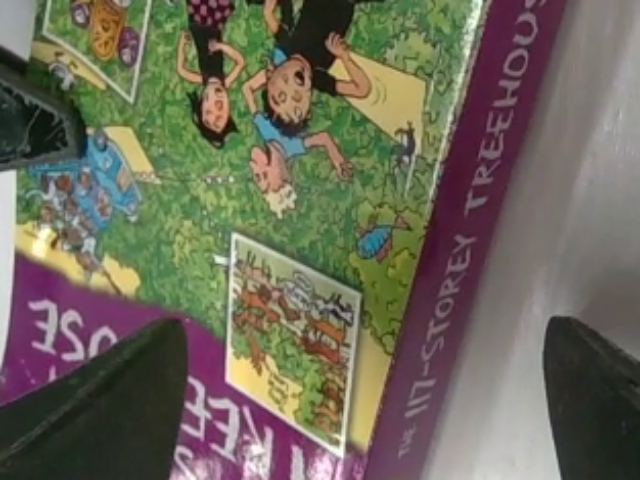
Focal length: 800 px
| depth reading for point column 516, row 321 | 159 mm |
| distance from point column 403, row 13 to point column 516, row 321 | 66 mm |
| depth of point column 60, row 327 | 227 mm |
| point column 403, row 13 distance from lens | 131 mm |
